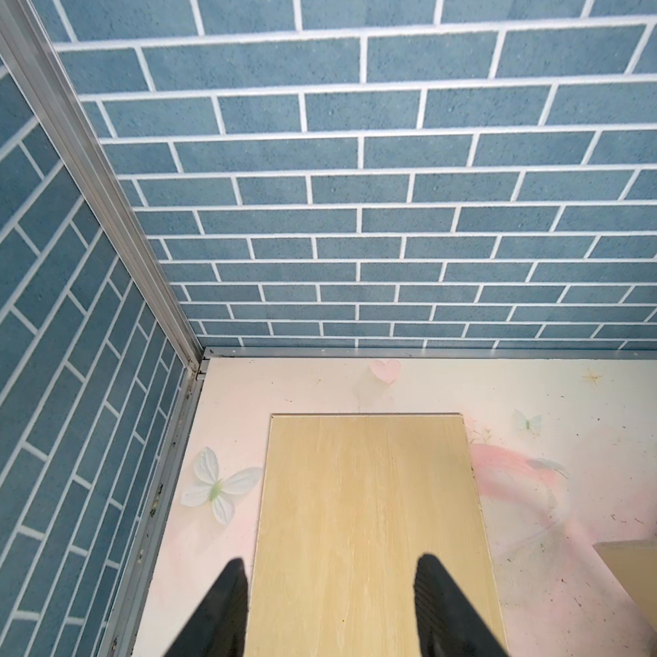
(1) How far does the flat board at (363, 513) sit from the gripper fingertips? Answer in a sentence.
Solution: From the end effector fingertips to the flat board at (363, 513) it is 17.1 inches.
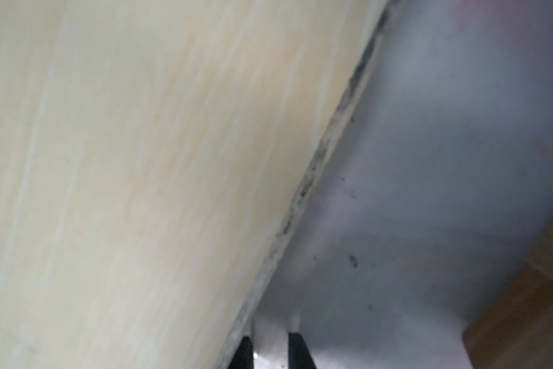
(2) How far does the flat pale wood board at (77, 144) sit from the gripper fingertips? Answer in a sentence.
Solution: From the end effector fingertips to the flat pale wood board at (77, 144) it is 3.2 inches.
